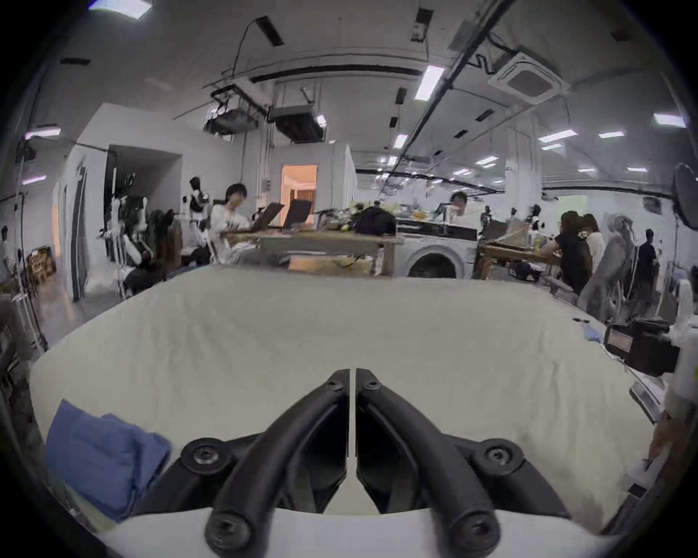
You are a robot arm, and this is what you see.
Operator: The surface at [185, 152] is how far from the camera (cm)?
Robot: 301.8 centimetres
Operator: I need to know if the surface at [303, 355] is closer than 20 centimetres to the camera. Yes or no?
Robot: no
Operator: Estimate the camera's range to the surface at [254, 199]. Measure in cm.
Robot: 519.4 centimetres
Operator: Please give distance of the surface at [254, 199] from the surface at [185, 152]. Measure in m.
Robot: 2.405 metres
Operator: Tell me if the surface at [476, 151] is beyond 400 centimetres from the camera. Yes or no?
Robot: yes
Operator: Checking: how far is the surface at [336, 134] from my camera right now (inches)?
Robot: 259.5 inches
